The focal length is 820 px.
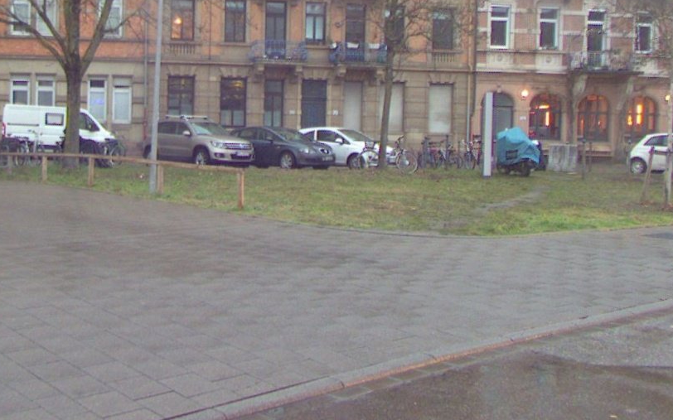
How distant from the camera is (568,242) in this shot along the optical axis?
465 inches

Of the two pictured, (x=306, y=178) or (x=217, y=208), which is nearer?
(x=217, y=208)

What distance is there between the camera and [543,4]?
140ft

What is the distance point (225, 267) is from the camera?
831 cm

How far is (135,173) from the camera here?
2138cm

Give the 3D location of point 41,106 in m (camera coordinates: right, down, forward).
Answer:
(-11.82, -3.96, 31.50)

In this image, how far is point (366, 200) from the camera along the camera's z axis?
16.5m

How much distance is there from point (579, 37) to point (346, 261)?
122ft

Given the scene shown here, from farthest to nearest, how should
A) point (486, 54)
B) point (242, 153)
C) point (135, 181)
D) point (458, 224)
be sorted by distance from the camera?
point (486, 54)
point (242, 153)
point (135, 181)
point (458, 224)

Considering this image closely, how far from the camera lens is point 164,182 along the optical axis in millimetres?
18739

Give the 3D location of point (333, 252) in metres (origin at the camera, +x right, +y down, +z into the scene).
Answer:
(-0.06, 0.46, 9.74)

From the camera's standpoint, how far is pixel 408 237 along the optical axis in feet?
37.3

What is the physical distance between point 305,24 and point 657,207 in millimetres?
23785

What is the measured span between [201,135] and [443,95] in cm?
1937

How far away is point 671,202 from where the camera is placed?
18.2m

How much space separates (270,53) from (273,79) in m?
4.29

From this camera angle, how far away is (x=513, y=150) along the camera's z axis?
2602cm

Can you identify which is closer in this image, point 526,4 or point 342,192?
point 342,192

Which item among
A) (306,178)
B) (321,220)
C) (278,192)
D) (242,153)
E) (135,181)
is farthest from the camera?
(242,153)

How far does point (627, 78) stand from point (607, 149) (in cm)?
350

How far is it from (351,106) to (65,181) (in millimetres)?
23923

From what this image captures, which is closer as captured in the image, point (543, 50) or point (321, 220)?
point (321, 220)

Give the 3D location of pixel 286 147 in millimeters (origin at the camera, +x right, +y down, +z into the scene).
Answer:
(-1576, -1895, 25926)
